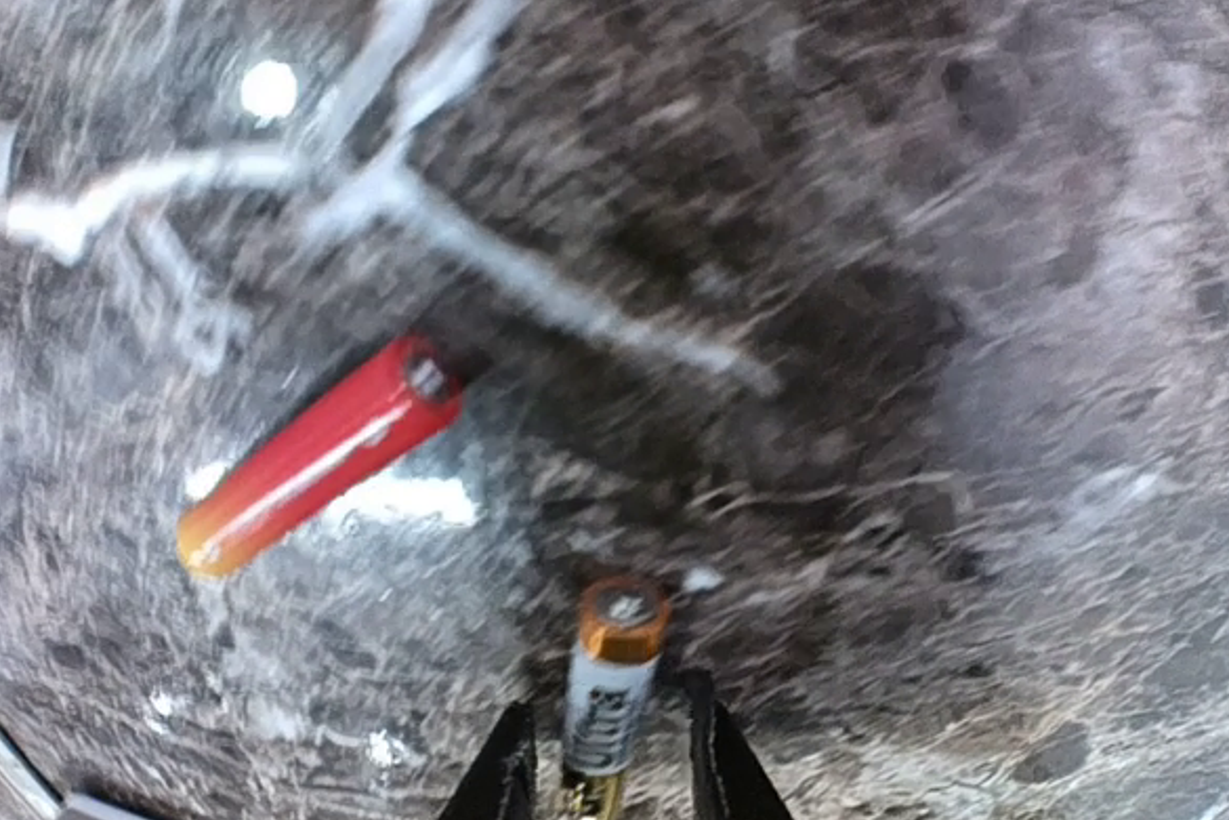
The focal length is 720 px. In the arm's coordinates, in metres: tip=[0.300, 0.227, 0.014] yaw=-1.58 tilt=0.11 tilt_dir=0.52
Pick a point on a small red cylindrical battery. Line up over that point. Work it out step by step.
Small red cylindrical battery: at (400, 398)
Spot straight below the gripper: (613, 733)
Error right in the image ≈ -0.020 m
Error up in the image ≈ 0.055 m
Image right, in the arm's axes = (cos(yaw), sin(yaw)) = (cos(-1.58), sin(-1.58)) = (-0.009, -1.000)
Image up, in the arm's axes = (-sin(yaw), cos(yaw)) = (1.000, -0.009)
Move = error right × image right + error up × image up = -0.020 × (-0.009, -1.000) + 0.055 × (1.000, -0.009) = (0.055, 0.020) m
New position = tip + move = (0.300, 0.227) + (0.055, 0.020) = (0.355, 0.247) m
Length of the move = √(0.055² + 0.020²) = 0.059 m
Lined up before the move (within 0.02 m)? 0.059 ≥ 0.02, so no
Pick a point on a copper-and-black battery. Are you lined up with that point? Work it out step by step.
Copper-and-black battery: at (622, 608)
Spot straight below the gripper: (613, 733)
Error right in the image ≈ 0.002 m
Error up in the image ≈ 0.026 m
Image right, in the arm's axes = (cos(yaw), sin(yaw)) = (cos(-1.58), sin(-1.58)) = (-0.009, -1.000)
Image up, in the arm's axes = (-sin(yaw), cos(yaw)) = (1.000, -0.009)
Move = error right × image right + error up × image up = 0.002 × (-0.009, -1.000) + 0.026 × (1.000, -0.009) = (0.026, -0.002) m
New position = tip + move = (0.300, 0.227) + (0.026, -0.002) = (0.326, 0.225) m
Length of the move = √(0.026² + (-0.002)²) = 0.026 m
Lined up (within 0.02 m)? 0.026 ≥ 0.02, so no
